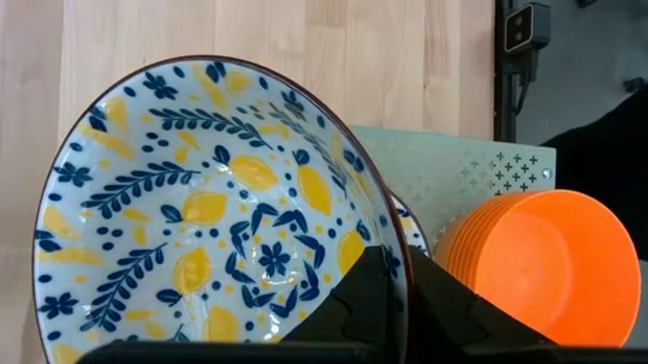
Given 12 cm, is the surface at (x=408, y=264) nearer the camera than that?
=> Yep
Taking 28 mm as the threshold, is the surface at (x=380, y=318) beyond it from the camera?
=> Yep
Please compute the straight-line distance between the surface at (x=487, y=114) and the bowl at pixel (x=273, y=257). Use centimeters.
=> 41.6 cm
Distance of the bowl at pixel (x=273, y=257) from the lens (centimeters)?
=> 14.5 cm
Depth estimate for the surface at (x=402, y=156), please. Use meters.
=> 0.307 m
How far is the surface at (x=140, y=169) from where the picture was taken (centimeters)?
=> 14.9 cm
